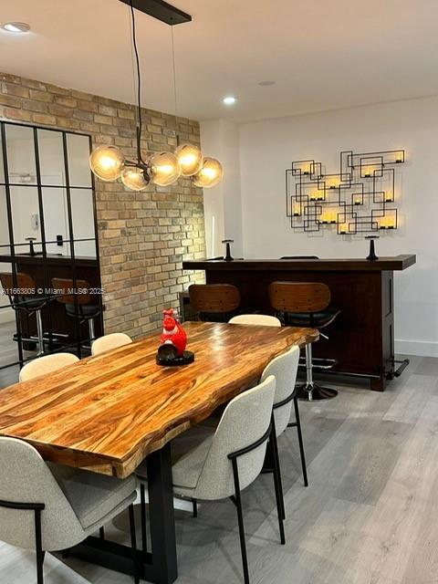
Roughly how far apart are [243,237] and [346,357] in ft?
7.77

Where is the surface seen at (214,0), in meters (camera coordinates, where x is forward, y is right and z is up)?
(2.87, -0.02, 1.54)

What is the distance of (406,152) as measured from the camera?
566 centimetres

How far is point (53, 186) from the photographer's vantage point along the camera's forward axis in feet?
14.8

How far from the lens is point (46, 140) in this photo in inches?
175

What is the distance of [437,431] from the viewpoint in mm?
3814

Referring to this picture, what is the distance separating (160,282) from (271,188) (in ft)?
5.92

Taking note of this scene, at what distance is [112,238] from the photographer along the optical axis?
515 centimetres

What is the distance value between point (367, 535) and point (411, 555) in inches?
9.0

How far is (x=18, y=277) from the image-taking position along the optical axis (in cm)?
421

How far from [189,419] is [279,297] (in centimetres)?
244

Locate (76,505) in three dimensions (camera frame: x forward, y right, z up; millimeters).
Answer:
(2059, -541, -811)

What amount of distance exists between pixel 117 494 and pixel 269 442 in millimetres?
1004

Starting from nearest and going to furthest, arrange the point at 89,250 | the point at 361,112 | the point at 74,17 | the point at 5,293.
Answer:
1. the point at 74,17
2. the point at 5,293
3. the point at 89,250
4. the point at 361,112

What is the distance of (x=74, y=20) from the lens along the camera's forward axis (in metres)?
3.08

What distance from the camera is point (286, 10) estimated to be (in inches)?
120

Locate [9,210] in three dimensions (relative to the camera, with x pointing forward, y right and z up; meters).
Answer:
(4.11, -1.58, 0.62)

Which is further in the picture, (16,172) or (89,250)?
(89,250)

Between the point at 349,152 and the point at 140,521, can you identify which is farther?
the point at 349,152

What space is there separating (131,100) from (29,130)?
124cm

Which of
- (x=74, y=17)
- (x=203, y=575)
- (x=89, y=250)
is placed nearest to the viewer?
(x=203, y=575)

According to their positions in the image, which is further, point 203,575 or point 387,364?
point 387,364

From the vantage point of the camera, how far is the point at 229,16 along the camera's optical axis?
3094 mm
